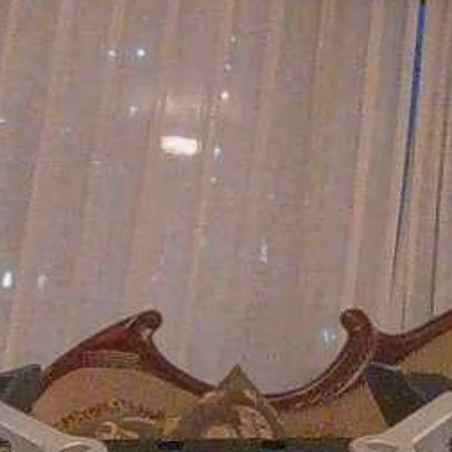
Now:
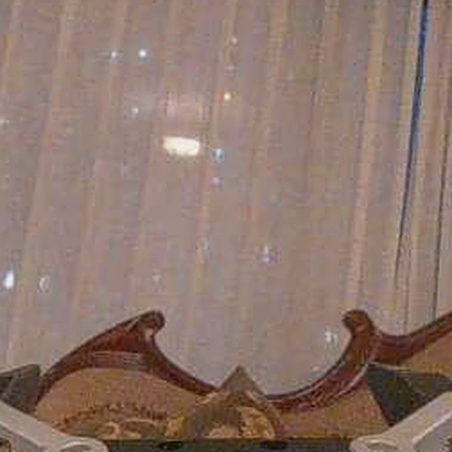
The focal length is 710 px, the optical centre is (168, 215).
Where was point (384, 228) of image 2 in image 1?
[382, 227]
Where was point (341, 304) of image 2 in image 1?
[339, 303]
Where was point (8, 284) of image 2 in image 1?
[5, 283]
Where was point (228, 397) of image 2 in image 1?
[226, 396]
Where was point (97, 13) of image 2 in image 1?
[95, 12]
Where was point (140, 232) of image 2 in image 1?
[138, 231]
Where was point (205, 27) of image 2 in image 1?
[203, 26]
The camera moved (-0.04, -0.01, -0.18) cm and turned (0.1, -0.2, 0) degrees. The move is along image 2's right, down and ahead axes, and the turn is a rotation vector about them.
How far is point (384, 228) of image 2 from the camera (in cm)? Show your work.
Match in image 1: (382, 227)
Lens distortion: small
Without the rotation = (382, 227) rotated by (-0.1, 0.2, 0) degrees = (385, 228)
Parallax in x = 385 - 384 = 1 px, too small to triangulate
Depth by eye ≈ 260.1 cm
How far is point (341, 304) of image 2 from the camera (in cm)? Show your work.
Match in image 1: (339, 303)
Lens distortion: small
Without the rotation = (339, 303) rotated by (-0.1, 0.2, 0) degrees = (342, 304)
Parallax in x = 342 - 341 = 1 px, too small to triangulate
Depth by eye ≈ 257.8 cm
